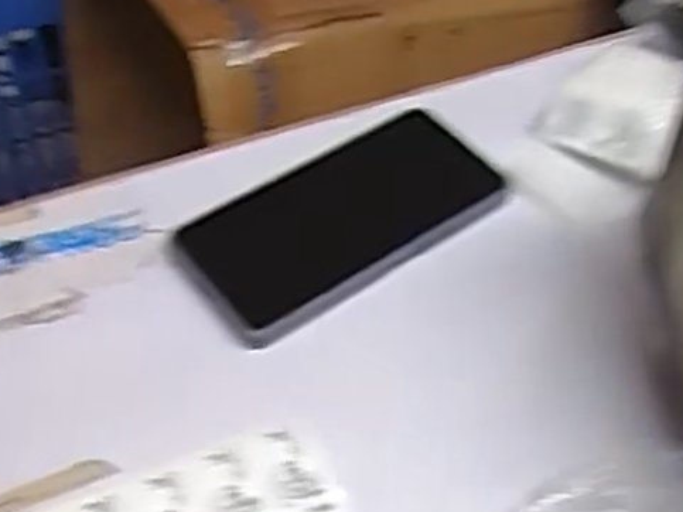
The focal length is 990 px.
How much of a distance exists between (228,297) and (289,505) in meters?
0.105

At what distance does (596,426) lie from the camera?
0.428m

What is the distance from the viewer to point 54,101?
3.898 feet

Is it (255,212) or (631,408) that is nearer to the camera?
(631,408)

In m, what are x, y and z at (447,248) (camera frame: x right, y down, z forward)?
(0.053, -0.004, 0.490)

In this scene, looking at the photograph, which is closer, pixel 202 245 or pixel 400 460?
pixel 400 460

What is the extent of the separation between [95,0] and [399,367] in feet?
2.635

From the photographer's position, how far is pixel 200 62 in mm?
753

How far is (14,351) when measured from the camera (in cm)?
45.8

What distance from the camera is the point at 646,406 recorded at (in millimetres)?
432

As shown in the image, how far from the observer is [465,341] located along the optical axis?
46.3cm

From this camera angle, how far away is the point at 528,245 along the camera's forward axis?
19.57 inches

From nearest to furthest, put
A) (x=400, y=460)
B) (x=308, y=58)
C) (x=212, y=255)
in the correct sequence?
(x=400, y=460)
(x=212, y=255)
(x=308, y=58)

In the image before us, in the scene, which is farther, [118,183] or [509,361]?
[118,183]

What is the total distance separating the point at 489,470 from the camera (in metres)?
0.421

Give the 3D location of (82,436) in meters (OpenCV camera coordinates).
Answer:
(-0.116, 0.081, 0.451)

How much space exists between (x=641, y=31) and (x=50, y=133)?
836 millimetres

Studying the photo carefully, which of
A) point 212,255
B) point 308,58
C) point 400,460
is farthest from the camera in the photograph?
point 308,58

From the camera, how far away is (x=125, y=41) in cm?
115.3

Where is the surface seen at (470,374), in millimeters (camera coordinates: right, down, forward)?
(59, 53, 452)

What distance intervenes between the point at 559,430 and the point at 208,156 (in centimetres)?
22.6

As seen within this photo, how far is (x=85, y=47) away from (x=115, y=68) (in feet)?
0.139

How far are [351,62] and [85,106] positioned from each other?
0.518 metres
